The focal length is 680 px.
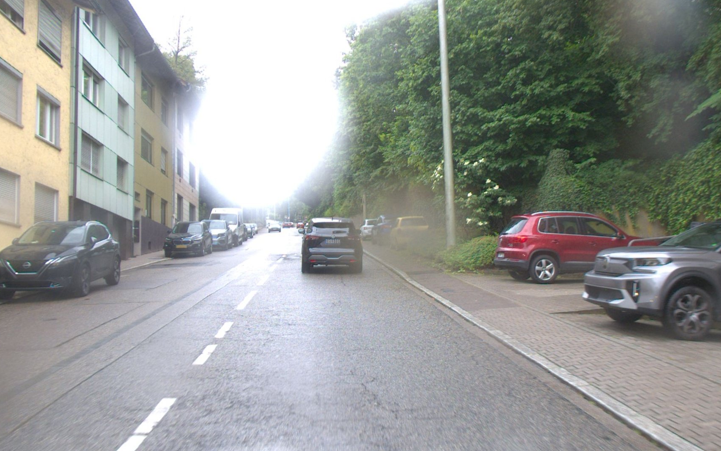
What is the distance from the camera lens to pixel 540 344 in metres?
8.50

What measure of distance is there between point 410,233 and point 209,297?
55.5ft

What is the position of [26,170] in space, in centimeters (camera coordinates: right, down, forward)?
(-976, -153, 2019)

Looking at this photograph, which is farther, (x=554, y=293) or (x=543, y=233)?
(x=543, y=233)

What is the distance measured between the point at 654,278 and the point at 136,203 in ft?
91.2

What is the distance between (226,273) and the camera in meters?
20.9

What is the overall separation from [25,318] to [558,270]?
1135 cm

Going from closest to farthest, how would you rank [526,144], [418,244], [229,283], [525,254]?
[525,254] < [229,283] < [526,144] < [418,244]

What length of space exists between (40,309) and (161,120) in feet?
83.5

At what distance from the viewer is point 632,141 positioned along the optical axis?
2211 centimetres

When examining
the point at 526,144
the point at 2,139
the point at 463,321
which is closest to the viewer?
the point at 463,321

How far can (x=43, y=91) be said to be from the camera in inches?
841

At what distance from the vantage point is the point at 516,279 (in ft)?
59.0

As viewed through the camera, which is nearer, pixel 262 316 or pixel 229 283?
pixel 262 316

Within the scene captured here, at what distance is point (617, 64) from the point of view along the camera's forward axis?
1927cm

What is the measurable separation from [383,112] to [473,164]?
28.9 m

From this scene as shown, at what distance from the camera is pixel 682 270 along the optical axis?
8451mm

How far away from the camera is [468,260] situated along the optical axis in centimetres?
1941

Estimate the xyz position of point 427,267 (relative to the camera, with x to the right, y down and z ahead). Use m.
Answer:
(2.12, 1.25, 21.52)

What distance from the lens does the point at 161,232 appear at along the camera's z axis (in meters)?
37.5

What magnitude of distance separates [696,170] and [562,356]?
1249cm

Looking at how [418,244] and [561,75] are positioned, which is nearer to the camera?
[561,75]

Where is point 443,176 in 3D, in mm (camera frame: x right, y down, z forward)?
(2630, -1485, 21553)
